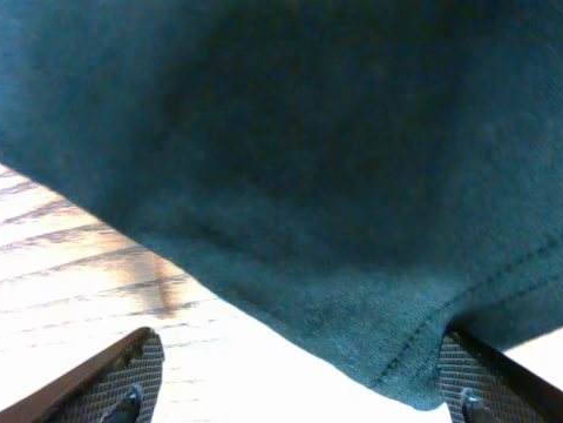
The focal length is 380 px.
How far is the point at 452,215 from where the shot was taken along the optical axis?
84 mm

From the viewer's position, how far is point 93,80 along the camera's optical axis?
79mm

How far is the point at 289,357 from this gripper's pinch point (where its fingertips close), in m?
0.019

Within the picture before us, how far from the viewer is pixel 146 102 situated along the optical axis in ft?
0.261

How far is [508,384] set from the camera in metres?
0.064

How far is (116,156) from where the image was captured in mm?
87

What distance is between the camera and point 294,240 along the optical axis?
0.299ft

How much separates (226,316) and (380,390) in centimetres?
4.8

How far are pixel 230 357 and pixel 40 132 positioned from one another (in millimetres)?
77

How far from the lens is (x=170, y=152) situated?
0.277 ft

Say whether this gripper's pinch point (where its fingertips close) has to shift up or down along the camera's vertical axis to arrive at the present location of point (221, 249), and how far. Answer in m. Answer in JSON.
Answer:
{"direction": "up", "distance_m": 0.025}

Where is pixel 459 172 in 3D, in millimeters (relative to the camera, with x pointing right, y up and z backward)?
(38, 8, -79)

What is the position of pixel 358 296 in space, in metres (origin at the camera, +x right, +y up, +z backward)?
(0.019, -0.021, -0.095)

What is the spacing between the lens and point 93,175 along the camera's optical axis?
9.0cm

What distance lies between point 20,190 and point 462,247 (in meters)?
0.105

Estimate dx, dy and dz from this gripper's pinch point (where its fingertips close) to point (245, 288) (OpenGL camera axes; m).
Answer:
(-0.014, 0.015, -0.003)

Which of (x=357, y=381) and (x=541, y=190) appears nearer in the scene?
(x=541, y=190)

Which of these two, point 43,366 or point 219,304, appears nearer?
point 219,304

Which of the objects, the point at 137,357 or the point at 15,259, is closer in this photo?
the point at 137,357

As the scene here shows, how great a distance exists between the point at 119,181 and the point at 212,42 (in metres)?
0.039

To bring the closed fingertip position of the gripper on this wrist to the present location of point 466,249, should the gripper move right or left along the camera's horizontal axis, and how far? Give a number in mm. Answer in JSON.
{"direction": "right", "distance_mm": 38}

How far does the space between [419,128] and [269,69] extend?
0.032m

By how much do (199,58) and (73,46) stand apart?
26 mm

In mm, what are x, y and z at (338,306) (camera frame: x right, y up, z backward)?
(15, -24, -96)

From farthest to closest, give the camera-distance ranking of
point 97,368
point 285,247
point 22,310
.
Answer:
point 22,310 > point 285,247 > point 97,368

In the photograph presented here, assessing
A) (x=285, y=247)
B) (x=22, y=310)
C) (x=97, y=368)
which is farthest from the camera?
(x=22, y=310)

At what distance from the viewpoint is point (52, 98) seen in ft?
0.271
